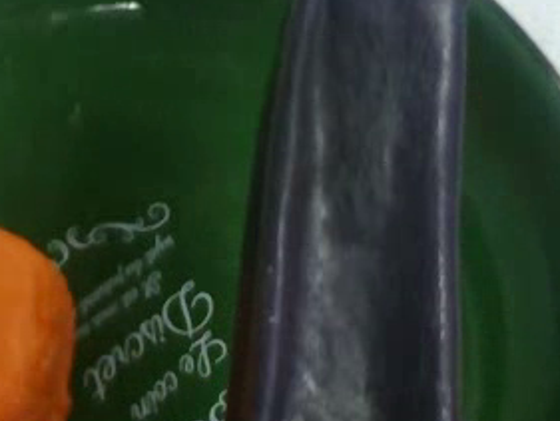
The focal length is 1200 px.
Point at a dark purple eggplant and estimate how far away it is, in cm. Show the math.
Pixel: (345, 354)
Edges: (244, 274), (455, 282)
Apparent size = √((455 − 244)² + (282 − 274)²) = 211 px
Actual size ≈ 3.0 cm
Distance = focal length × actual size ÷ apparent size = 1200 × 3.0 ÷ 211 = 17.1 cm
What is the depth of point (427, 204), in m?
0.17
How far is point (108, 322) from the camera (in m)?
0.30
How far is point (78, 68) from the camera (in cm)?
31.1
